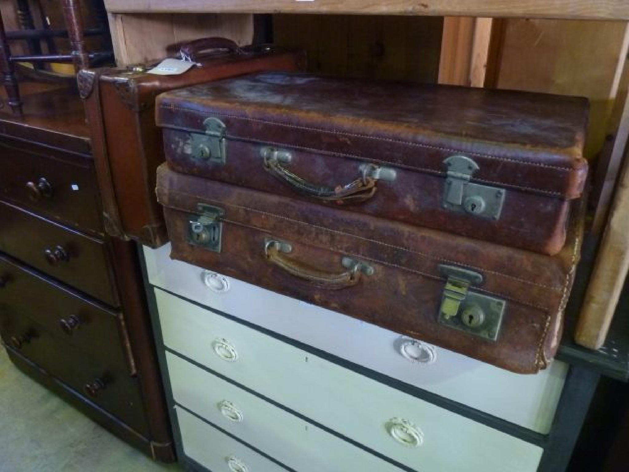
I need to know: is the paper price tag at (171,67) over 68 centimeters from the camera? Yes.
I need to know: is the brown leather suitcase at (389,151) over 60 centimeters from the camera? Yes.
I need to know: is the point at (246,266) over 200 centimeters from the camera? No.
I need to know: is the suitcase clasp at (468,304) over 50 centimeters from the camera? Yes.
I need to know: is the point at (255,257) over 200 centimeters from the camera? No.
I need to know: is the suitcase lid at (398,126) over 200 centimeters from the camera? No.
